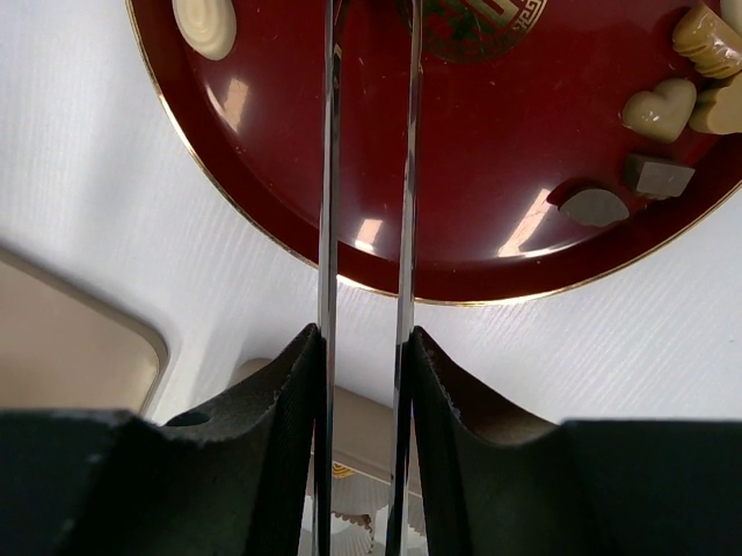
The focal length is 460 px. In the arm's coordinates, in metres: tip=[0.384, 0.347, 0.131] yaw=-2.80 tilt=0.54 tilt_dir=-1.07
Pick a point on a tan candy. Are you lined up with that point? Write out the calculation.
Tan candy: pixel (717, 115)
Where the gripper would land: (386, 246)
Offset right in the picture: about 0.144 m
Offset up in the picture: about 0.070 m
Picture right, in the arm's axes = (cos(yaw), sin(yaw)) = (cos(-2.80), sin(-2.80)) = (-0.942, -0.335)
Picture up, in the arm's axes = (-sin(yaw), cos(yaw)) = (0.335, -0.942)
Move = offset right * picture right + offset up * picture up = 0.144 * (-0.942, -0.335) + 0.070 * (0.335, -0.942) = (-0.112, -0.114) m
New position = tip + move = (0.384, 0.347) + (-0.112, -0.114) = (0.272, 0.233) m
Length of the move = sqrt((-0.112)^2 + (-0.114)^2) = 0.160 m
Lined up (within 0.02 m)? 0.160 >= 0.02, so no
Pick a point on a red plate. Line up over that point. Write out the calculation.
Red plate: pixel (522, 124)
Where the gripper would land: (386, 246)
Offset right in the picture: about 0.065 m
Offset up in the picture: about 0.064 m
Picture right, in the arm's axes = (cos(yaw), sin(yaw)) = (cos(-2.80), sin(-2.80)) = (-0.942, -0.335)
Picture up, in the arm's axes = (-sin(yaw), cos(yaw)) = (0.335, -0.942)
Move = offset right * picture right + offset up * picture up = 0.065 * (-0.942, -0.335) + 0.064 * (0.335, -0.942) = (-0.040, -0.082) m
New position = tip + move = (0.384, 0.347) + (-0.040, -0.082) = (0.344, 0.265) m
Length of the move = sqrt((-0.040)^2 + (-0.082)^2) = 0.091 m
Lined up already (within 0.02 m)? 0.091 >= 0.02, so no
